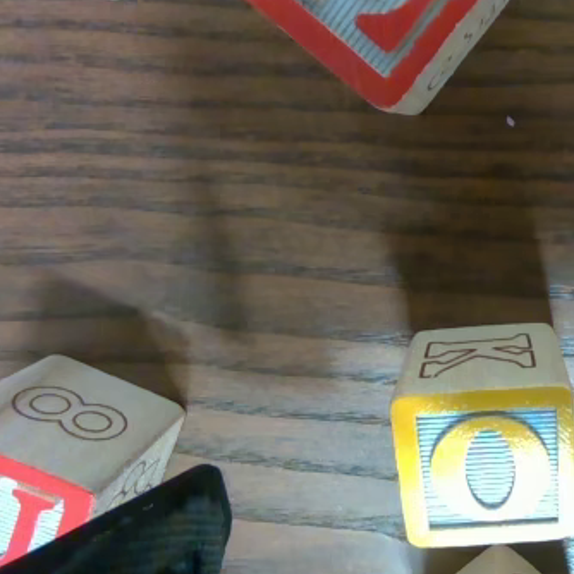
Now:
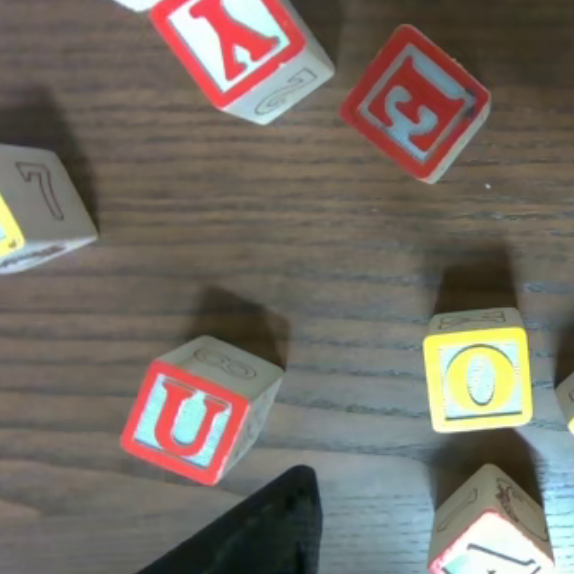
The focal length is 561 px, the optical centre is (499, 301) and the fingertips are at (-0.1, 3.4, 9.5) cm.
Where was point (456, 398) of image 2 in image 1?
[448, 495]
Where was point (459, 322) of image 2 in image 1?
[457, 358]
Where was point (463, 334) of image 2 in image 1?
[459, 393]
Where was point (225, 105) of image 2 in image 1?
out of view
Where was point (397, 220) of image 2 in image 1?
[355, 178]
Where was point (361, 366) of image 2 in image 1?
[305, 405]
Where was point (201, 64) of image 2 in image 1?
out of view
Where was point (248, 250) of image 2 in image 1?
[108, 220]
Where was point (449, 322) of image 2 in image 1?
[439, 357]
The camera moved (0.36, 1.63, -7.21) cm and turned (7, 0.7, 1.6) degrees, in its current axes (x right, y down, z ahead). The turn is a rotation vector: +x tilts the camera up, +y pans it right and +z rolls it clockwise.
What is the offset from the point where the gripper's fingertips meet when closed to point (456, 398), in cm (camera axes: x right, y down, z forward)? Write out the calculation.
Same point in image 1: (448, 495)
Lens distortion: small
Without the rotation = (448, 495) rotated by (-7, -0.7, -1.6) degrees = (445, 577)
Parallax in y = 577 - 398 = 179 px
Pixels from centre = 577 - 301 = 276 px
Depth = (focal length × move down - pixels from centre × move ahead) / parallax = (561 × 1.63 - 276 × (-7.21)) / 179 = (914.43 - (-1989.96)) / 179 = 2904.39 / 179 = 16.2 cm
Right of the camera = (x - centre x) × depth / focal length = (456 - 499) × 16.2 / 561 = -1.2 cm
Down from the camera = (y - centre y) × depth / focal length = (398 - 301) × 16.2 / 561 = 2.8 cm
Offset = (right, down, depth) - fingertips = (-1.2, 2.8, 16.2) - (-0.1, 3.4, 9.5) = (-1.1, -0.6, 6.7) cm
Between the fingers? no
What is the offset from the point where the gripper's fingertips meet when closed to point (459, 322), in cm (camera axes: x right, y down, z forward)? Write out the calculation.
Same point in image 1: (457, 358)
Lens distortion: small
Without the rotation = (457, 358) rotated by (-7, -0.7, -1.6) degrees = (452, 430)
Parallax in y = 430 - 322 = 108 px
Pixels from centre = 430 - 301 = 129 px
Depth = (focal length × move down - pixels from centre × move ahead) / parallax = (561 × 1.63 - 129 × (-7.21)) / 108 = (914.43 - (-930.09)) / 108 = 1844.52 / 108 = 17.1 cm
Right of the camera = (x - centre x) × depth / focal length = (459 - 499) × 17.1 / 561 = -1.2 cm
Down from the camera = (y - centre y) × depth / focal length = (322 - 301) × 17.1 / 561 = 0.6 cm
Offset = (right, down, depth) - fingertips = (-1.2, 0.6, 17.1) - (-0.1, 3.4, 9.5) = (-1.1, -2.8, 7.6) cm
Between the fingers? no
